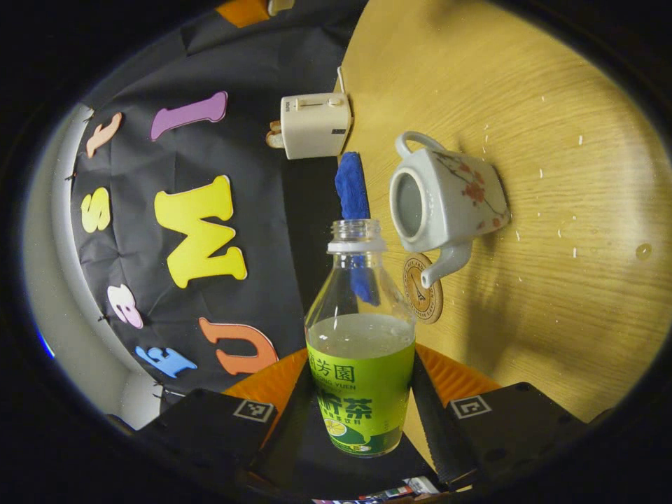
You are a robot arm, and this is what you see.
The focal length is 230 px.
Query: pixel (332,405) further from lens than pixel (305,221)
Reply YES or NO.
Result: NO
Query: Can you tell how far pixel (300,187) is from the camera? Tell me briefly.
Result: 57.5 cm.
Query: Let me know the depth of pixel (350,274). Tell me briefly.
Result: It's about 10.3 cm away.
